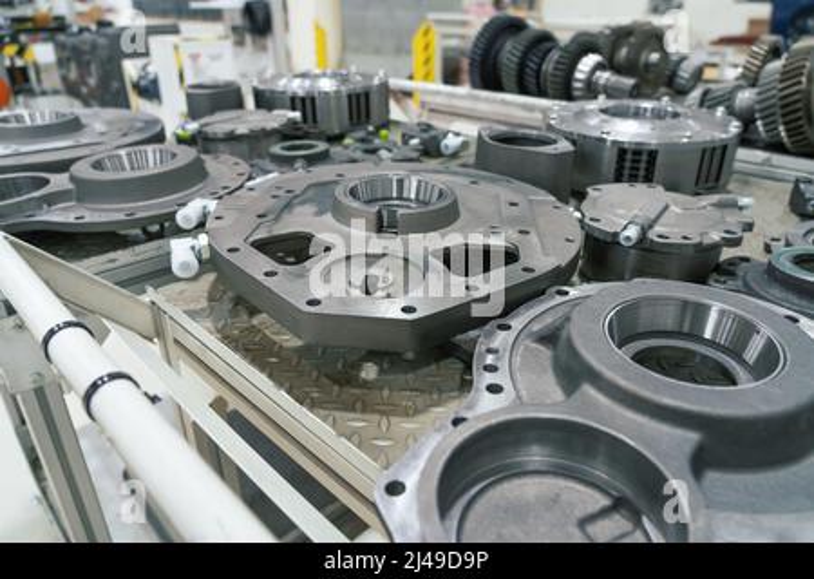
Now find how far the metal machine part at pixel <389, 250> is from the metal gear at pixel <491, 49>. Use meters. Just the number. 1.29
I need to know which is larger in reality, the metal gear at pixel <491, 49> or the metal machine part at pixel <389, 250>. metal machine part
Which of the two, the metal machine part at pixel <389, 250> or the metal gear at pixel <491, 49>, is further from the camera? metal gear
